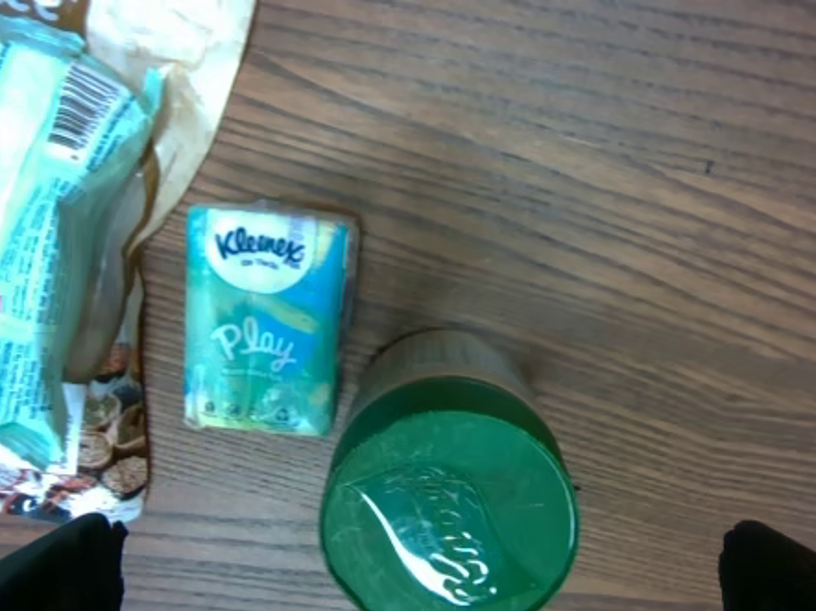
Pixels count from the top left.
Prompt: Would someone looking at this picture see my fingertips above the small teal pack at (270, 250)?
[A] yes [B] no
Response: [B]

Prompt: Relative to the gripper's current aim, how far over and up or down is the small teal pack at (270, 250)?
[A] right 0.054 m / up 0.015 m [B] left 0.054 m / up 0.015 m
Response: [B]

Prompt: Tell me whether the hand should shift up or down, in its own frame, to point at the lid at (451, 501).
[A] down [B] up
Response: [A]

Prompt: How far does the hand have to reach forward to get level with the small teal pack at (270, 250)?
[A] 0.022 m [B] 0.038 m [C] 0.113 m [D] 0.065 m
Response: [C]

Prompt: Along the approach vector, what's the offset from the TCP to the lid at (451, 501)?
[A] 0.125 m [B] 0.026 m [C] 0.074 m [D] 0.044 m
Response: [D]

